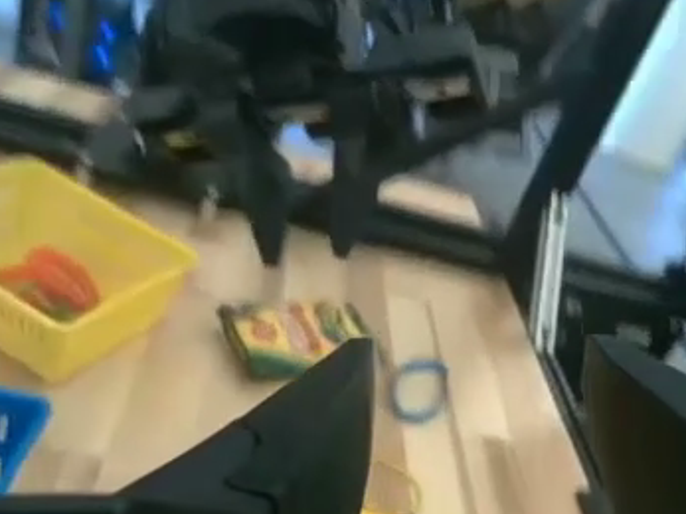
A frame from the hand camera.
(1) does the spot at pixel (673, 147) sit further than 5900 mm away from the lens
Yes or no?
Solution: No
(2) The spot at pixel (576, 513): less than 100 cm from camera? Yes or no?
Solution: Yes
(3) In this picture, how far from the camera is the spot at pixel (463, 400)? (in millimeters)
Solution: Around 486 mm
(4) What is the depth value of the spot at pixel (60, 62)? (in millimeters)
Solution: Around 1965 mm
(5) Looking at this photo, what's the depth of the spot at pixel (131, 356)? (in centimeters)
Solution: Around 43.2 cm
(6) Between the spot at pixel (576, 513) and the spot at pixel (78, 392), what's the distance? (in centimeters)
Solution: Around 32.6 cm
